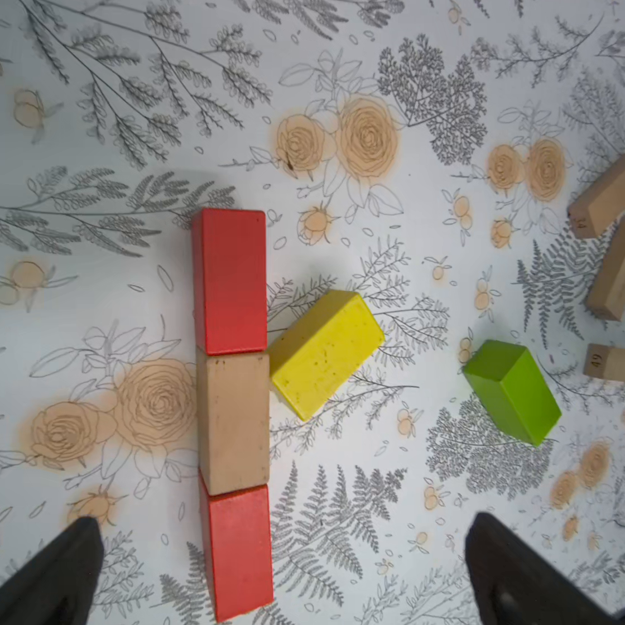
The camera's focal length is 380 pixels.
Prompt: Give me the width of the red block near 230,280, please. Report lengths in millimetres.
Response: 31 millimetres.

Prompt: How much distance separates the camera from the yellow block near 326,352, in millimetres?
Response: 181 millimetres.

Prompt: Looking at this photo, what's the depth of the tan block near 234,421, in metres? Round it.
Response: 0.17 metres.

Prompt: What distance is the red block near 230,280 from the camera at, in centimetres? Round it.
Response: 16 centimetres.

